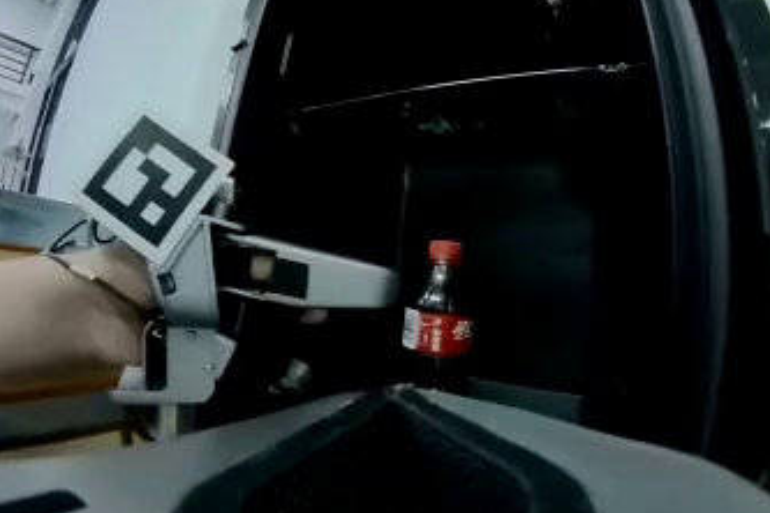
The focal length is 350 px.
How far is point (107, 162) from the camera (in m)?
0.141
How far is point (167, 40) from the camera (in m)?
1.269
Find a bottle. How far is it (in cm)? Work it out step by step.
Pixel: (435, 329)
Endpoints: (405, 315), (463, 315)
Size in pixels = 463 − 405 = 58 px
Physical size ≈ 4.8 cm
Distance = focal length × physical size ÷ size in pixels = 350 × 4.8 ÷ 58 = 29.0 cm
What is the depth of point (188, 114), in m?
1.040
